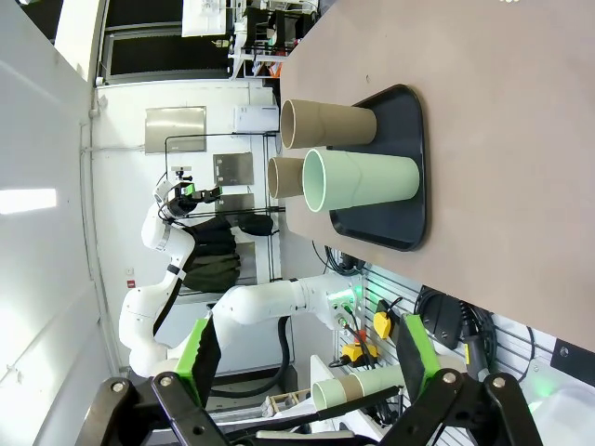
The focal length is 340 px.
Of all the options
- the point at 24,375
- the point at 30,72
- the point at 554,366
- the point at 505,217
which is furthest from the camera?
the point at 30,72

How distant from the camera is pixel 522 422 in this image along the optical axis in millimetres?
69

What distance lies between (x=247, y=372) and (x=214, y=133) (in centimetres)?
326.8

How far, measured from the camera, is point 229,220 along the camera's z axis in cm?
417.1

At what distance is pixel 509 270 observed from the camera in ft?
1.086

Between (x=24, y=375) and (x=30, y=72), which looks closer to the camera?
(x=24, y=375)

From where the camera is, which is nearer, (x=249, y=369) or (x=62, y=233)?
(x=62, y=233)

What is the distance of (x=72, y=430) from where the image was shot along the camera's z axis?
220.9 cm

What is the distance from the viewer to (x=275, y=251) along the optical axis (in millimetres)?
4603

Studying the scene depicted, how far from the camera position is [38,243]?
7.404ft

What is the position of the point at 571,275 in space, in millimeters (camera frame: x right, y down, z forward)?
(265, 38, 251)

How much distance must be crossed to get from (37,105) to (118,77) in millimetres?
1884

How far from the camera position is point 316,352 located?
3626 millimetres

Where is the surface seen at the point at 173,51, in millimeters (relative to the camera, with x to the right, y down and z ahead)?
(-1711, -2527, 3909)

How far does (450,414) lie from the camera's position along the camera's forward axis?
0.085 m

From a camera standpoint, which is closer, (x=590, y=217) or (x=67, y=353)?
(x=590, y=217)

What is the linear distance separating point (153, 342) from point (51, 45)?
2.998m

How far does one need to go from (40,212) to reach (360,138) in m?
2.925

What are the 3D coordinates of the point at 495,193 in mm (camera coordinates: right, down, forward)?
(228, -50, 345)

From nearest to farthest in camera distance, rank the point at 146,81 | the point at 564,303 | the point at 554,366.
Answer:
1. the point at 564,303
2. the point at 554,366
3. the point at 146,81

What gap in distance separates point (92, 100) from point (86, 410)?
145.64 inches

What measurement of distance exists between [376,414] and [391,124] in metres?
0.807

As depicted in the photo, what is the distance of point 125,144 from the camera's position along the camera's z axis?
12.491ft
